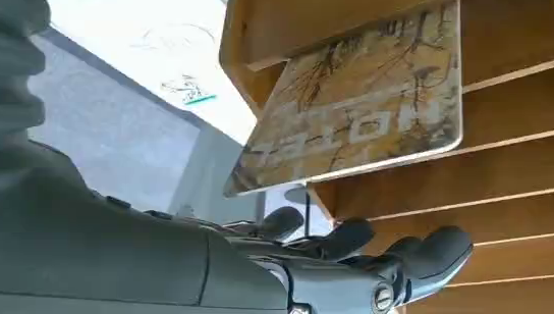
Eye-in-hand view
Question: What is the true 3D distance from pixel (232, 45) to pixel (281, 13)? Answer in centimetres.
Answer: It's about 1.9 centimeters.

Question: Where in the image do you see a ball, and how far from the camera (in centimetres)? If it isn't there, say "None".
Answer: None

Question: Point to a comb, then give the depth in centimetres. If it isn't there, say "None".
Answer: None

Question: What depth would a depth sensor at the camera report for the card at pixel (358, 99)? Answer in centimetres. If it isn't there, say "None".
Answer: It's roughly 9.9 centimeters from the lens.

